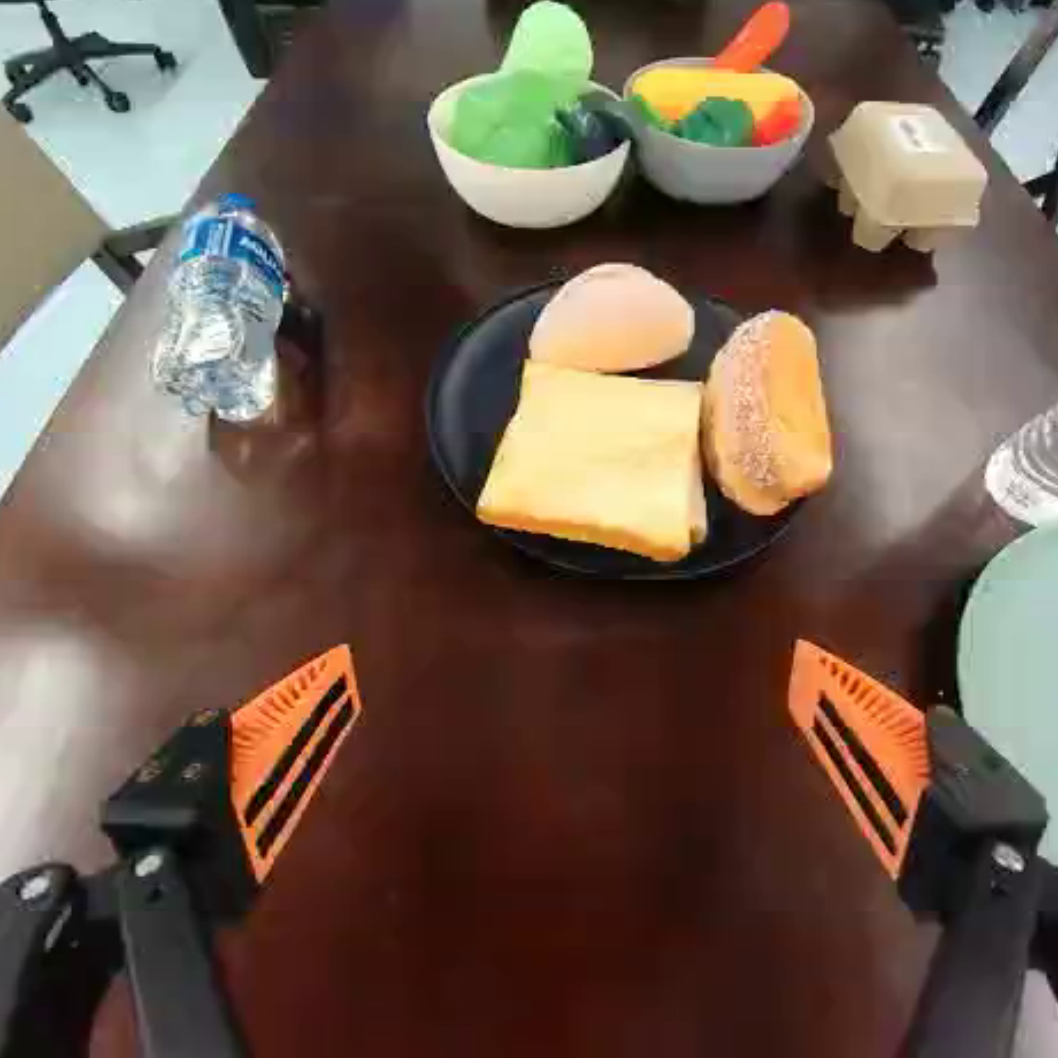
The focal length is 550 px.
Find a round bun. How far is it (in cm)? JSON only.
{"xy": [612, 320], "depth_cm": 34.5}
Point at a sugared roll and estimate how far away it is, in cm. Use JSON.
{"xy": [769, 410], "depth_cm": 29.7}
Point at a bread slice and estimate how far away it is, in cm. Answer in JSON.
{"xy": [594, 447], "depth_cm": 30.1}
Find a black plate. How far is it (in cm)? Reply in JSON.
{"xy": [463, 399], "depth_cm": 35.7}
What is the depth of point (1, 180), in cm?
54.1
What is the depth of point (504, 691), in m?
0.271
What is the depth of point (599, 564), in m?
0.294
